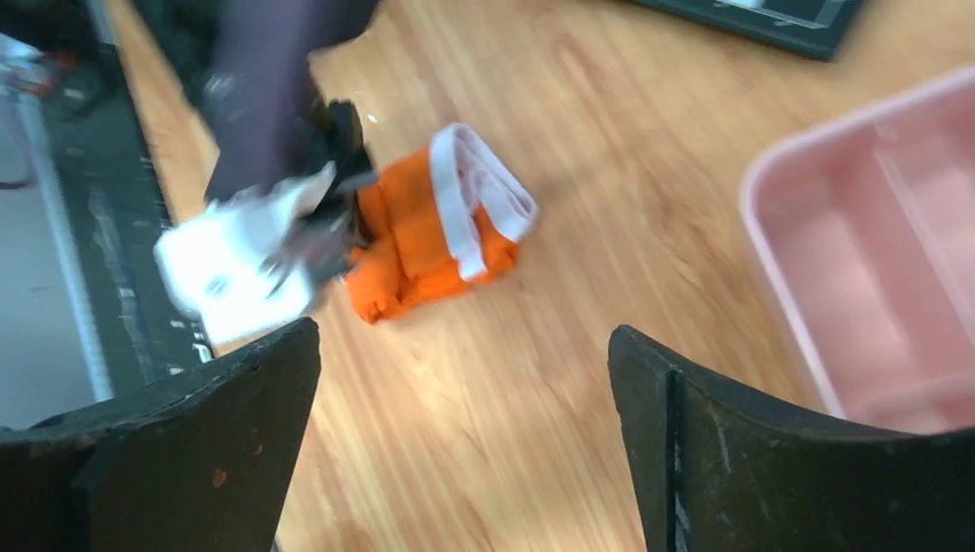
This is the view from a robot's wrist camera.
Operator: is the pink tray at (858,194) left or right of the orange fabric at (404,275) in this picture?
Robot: Right
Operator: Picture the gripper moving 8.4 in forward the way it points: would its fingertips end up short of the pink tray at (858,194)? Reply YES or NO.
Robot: NO
